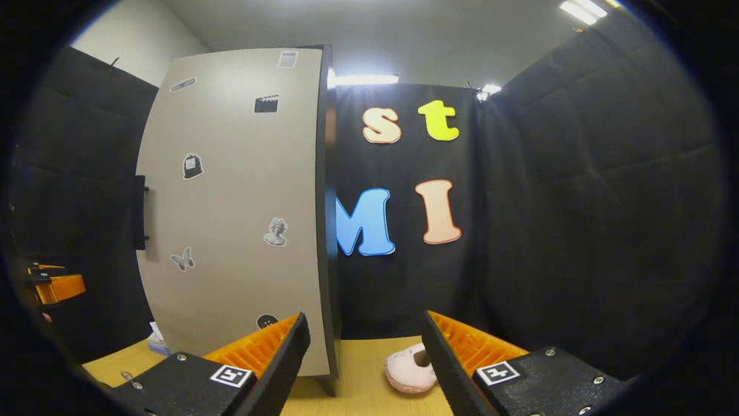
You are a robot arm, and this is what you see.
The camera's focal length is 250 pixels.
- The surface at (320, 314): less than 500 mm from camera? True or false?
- True.
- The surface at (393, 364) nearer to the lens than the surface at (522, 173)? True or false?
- True.
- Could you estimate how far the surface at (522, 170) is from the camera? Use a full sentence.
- The estimated depth of the surface at (522, 170) from the camera is 742 mm.
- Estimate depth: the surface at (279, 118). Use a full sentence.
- Along the camera's viewing axis, the surface at (279, 118) is 365 mm out.
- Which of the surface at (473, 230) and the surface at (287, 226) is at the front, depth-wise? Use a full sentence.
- Out of the surface at (473, 230) and the surface at (287, 226), closest to the camera is the surface at (287, 226).
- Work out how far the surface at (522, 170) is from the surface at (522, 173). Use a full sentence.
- In the real scene, the surface at (522, 170) and the surface at (522, 173) are separated by 14 mm, point to point.
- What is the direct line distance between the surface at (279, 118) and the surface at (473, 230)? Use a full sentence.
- As the crow flies, the surface at (279, 118) to the surface at (473, 230) is 831 mm.
